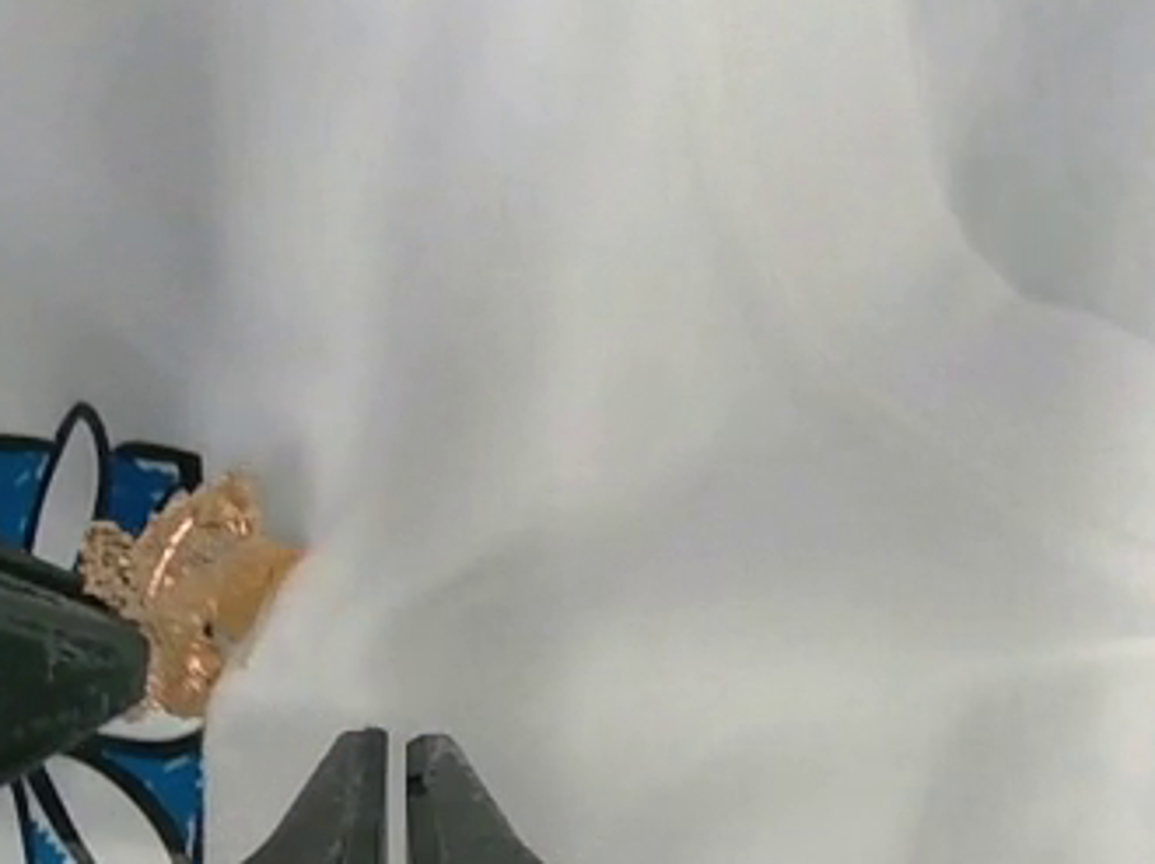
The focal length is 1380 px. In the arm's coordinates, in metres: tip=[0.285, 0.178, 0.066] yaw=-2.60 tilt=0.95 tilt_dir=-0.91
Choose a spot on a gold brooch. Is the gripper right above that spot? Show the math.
Gold brooch: pixel (197, 578)
Going straight down, the gripper lands at: (449, 749)
Gap right in the image ≈ -0.031 m
Gap up in the image ≈ 0.024 m
Image right, in the arm's axes = (cos(yaw), sin(yaw)) = (cos(-2.60), sin(-2.60)) = (-0.857, -0.516)
Image up, in the arm's axes = (-sin(yaw), cos(yaw)) = (0.516, -0.857)
Move = gap right * image right + gap up * image up = -0.031 * (-0.857, -0.516) + 0.024 * (0.516, -0.857) = (0.039, -0.005) m
Goal = tip + move = (0.285, 0.178) + (0.039, -0.005) = (0.324, 0.173) m
Distance to move = sqrt(0.039^2 + (-0.005)^2) = 0.039 m
Lined up (within 0.02 m)? 0.039 >= 0.02, so no
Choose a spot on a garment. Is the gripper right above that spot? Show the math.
Garment: pixel (859, 376)
Going straight down, the gripper lands at: (449, 749)
Gap right in the image ≈ 0.057 m
Gap up in the image ≈ 0.051 m
Image right, in the arm's axes = (cos(yaw), sin(yaw)) = (cos(-2.60), sin(-2.60)) = (-0.857, -0.516)
Image up, in the arm's axes = (-sin(yaw), cos(yaw)) = (0.516, -0.857)
Move = gap right * image right + gap up * image up = 0.057 * (-0.857, -0.516) + 0.051 * (0.516, -0.857) = (-0.023, -0.073) m
Goal = tip + move = (0.285, 0.178) + (-0.023, -0.073) = (0.262, 0.105) m
Distance to move = sqrt((-0.023)^2 + (-0.073)^2) = 0.077 m
Lined up (within 0.02 m)? 0.077 >= 0.02, so no
